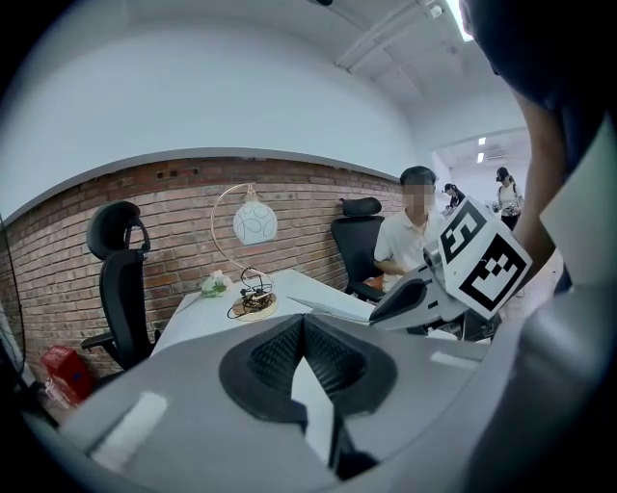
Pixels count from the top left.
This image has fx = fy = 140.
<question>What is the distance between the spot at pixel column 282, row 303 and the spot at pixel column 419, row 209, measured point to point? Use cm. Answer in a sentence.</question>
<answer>The distance of the spot at pixel column 282, row 303 from the spot at pixel column 419, row 209 is about 80.6 cm.</answer>
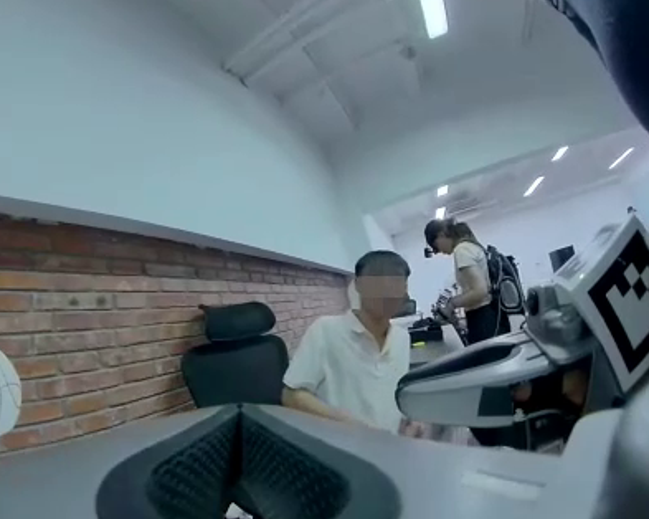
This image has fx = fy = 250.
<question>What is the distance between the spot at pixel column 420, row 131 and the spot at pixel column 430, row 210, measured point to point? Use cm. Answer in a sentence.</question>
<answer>The distance of the spot at pixel column 420, row 131 from the spot at pixel column 430, row 210 is about 296.6 cm.</answer>
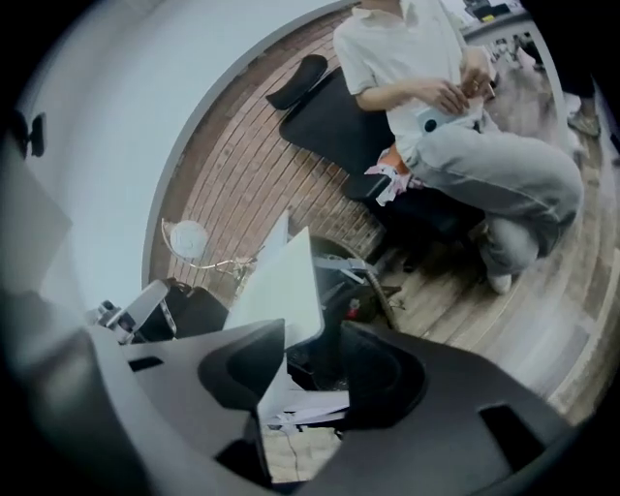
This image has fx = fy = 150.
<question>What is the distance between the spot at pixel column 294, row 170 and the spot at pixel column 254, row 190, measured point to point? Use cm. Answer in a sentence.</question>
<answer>The distance of the spot at pixel column 294, row 170 from the spot at pixel column 254, row 190 is about 24.7 cm.</answer>
